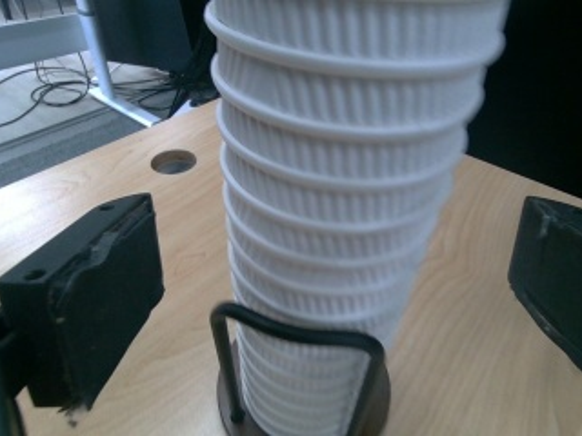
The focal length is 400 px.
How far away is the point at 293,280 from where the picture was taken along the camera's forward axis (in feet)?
0.427

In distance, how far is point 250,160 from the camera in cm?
10.9

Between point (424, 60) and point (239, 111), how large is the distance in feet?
0.156

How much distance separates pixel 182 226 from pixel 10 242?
141mm

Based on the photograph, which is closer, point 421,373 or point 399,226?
point 399,226

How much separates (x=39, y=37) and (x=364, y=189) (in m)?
1.874

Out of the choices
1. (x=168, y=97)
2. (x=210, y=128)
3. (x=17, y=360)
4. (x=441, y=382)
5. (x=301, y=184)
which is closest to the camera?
(x=17, y=360)

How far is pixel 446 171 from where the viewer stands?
0.353 feet

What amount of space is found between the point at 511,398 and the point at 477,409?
2.7 centimetres

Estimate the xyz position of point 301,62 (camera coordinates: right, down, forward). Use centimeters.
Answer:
(0.2, -3.3, 8.4)

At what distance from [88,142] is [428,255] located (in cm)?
164.3

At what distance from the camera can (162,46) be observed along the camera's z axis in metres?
1.821

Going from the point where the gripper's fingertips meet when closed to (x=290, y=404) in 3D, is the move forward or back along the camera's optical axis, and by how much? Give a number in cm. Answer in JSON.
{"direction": "forward", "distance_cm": 7.2}

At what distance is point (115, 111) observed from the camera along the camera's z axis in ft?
6.040

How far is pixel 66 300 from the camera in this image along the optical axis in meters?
0.065

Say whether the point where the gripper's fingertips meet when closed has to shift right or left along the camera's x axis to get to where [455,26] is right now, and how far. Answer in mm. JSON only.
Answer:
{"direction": "right", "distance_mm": 18}

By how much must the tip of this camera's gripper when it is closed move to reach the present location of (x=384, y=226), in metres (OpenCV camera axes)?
(0.011, 0.000, -0.001)

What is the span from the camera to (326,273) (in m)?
0.124

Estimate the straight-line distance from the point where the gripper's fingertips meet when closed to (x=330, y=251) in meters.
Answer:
0.011

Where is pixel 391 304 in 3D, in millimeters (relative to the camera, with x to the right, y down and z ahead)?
(37, 32, 144)

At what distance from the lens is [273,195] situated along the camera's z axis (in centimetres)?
11.2

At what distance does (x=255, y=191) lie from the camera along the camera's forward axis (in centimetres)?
11.6

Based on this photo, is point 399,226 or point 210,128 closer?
point 399,226

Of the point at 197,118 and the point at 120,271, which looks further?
the point at 197,118

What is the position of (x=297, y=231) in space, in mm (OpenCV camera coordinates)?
(2, 4, 116)

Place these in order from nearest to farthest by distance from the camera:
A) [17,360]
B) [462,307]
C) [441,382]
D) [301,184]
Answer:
1. [17,360]
2. [301,184]
3. [441,382]
4. [462,307]

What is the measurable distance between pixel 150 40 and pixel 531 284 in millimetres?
2072
